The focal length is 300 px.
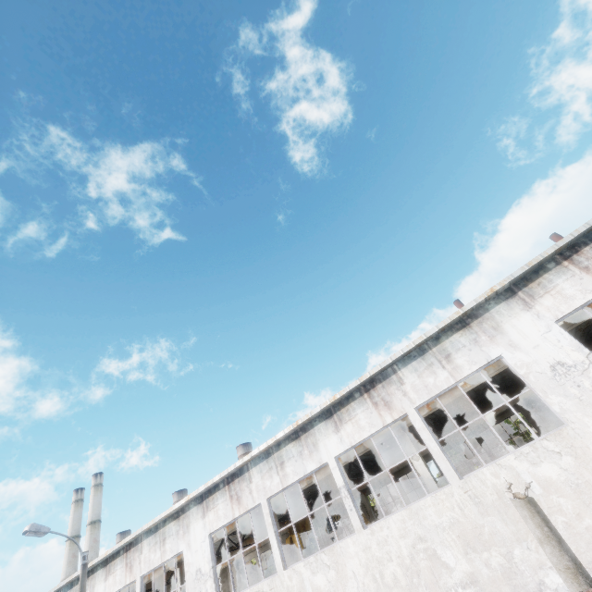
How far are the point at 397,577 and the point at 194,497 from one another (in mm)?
10921

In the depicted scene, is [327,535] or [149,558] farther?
[327,535]

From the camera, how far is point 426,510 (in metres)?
10.2

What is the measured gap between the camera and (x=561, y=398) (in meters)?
9.37

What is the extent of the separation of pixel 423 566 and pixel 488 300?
9.56 metres

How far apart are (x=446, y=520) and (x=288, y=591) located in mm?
7111

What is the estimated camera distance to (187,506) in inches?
647

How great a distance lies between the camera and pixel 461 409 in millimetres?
25047

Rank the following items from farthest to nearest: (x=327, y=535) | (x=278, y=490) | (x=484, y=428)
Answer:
(x=484, y=428) > (x=327, y=535) > (x=278, y=490)

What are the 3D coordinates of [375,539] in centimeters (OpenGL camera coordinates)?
(288, -886, -1077)

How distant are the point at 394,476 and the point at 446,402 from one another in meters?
17.8

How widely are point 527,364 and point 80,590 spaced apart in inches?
771

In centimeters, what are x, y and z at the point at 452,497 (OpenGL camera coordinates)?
(528, -678, -997)

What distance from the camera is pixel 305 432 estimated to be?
14.0 metres

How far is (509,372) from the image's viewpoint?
2198 cm

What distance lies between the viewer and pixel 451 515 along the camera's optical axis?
32.1ft

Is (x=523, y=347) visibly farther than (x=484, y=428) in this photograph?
No

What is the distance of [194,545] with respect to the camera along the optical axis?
15164mm

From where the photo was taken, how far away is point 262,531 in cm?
3148

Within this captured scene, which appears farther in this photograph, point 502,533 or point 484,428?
point 484,428

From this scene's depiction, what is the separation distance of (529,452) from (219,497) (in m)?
14.0

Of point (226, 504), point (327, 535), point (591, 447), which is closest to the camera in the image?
point (591, 447)

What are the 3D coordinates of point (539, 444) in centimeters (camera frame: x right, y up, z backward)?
(761, -464, -924)
